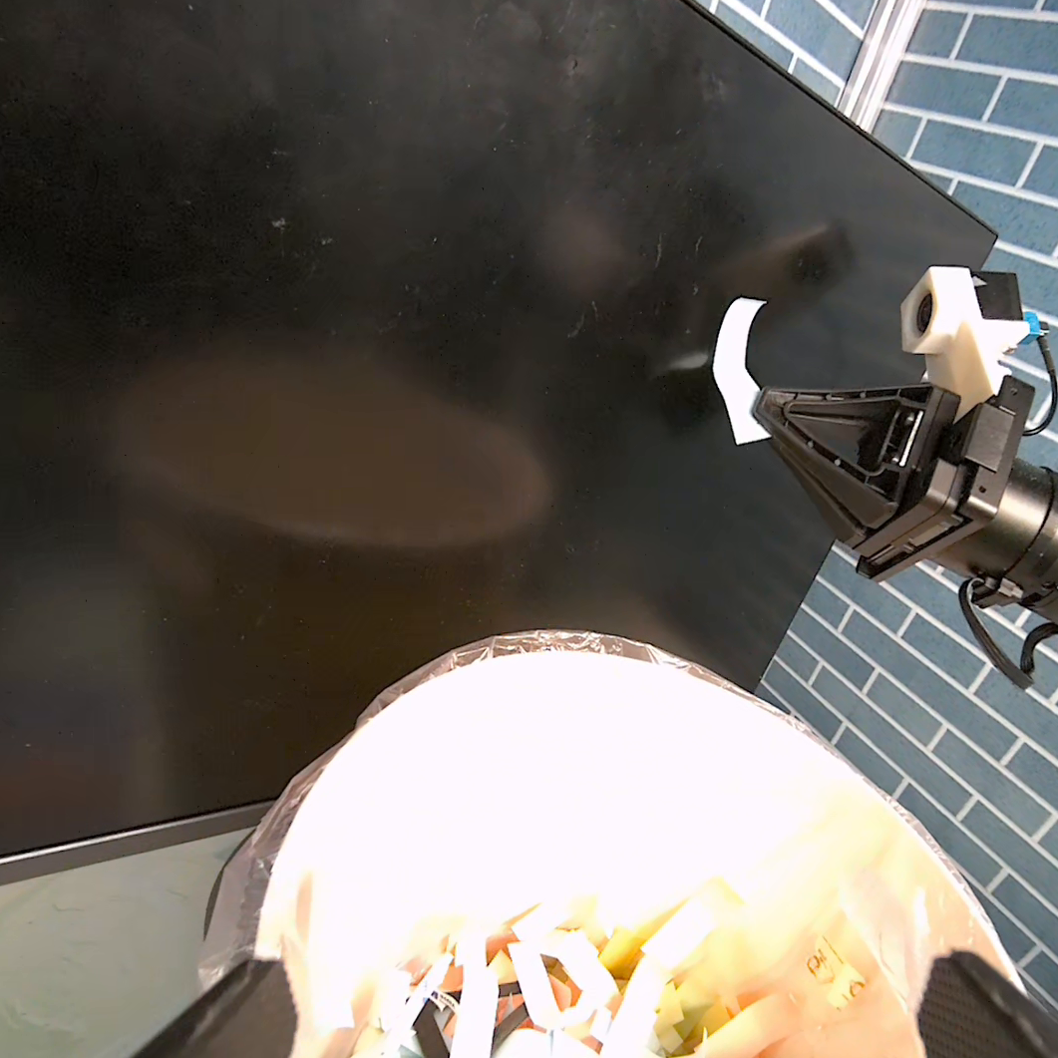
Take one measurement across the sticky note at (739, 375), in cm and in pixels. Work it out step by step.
True span ≈ 6.7 cm
Edges: (738, 299), (741, 444)
Span in the image = sqrt((741 - 738)^2 + (444 - 299)^2) = 145 px
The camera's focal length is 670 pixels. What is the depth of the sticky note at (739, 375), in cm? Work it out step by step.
Distance = focal length * true span / span in the image = 670 * 6.7 / 145 = 31.0 cm
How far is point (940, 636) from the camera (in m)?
0.717
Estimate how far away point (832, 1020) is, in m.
0.313
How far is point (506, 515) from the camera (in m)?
0.316
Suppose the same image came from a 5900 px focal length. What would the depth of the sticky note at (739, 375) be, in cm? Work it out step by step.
Distance = focal length * true span / span in the image = 5900 * 6.7 / 145 = 272.6 cm
